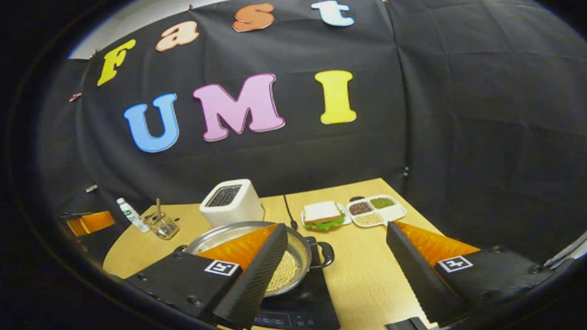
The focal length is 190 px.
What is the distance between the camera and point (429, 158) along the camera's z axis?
0.670m

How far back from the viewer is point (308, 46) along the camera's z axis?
0.594 metres

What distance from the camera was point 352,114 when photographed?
71.4 cm

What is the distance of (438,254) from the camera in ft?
0.223

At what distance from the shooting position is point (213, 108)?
0.677 metres

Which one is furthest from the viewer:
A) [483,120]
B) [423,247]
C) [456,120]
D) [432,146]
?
[432,146]

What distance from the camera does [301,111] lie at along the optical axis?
703 millimetres

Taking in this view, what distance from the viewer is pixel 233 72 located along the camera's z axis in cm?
62.5

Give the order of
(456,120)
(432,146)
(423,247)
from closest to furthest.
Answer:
(423,247), (456,120), (432,146)

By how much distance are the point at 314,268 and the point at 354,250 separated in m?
0.113

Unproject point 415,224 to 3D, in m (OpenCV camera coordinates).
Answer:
(0.289, 0.172, 0.372)

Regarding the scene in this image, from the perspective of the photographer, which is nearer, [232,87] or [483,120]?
[483,120]

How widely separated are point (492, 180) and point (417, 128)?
43.9 centimetres

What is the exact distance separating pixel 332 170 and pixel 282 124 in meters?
0.303

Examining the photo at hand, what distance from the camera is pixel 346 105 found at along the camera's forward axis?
0.698 metres

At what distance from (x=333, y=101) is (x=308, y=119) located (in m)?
0.126

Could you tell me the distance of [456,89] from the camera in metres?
0.431

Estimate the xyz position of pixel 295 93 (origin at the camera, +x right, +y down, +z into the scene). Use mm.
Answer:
(-5, -304, 673)

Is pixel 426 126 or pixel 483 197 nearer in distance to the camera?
pixel 483 197

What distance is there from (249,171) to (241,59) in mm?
528

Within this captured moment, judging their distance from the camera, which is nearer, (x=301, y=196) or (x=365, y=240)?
(x=365, y=240)

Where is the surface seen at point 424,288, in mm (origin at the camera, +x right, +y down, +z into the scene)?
(58, 71, 54)

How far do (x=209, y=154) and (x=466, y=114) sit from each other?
1.032 meters
